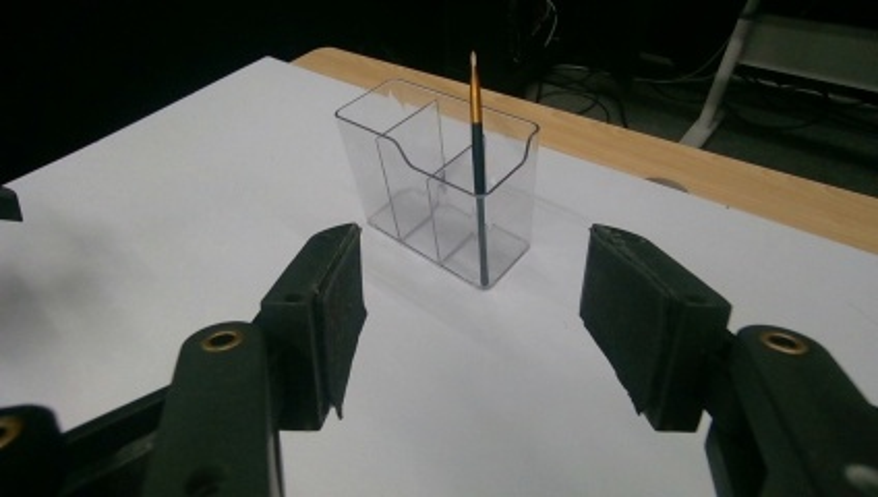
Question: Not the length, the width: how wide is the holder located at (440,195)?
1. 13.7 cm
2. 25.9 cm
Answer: 1.

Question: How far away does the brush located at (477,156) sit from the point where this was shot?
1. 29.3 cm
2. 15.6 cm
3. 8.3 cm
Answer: 1.

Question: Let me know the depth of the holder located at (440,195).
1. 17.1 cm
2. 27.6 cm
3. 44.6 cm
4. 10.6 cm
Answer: 2.

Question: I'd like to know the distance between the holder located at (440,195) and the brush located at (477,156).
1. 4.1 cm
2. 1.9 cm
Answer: 1.

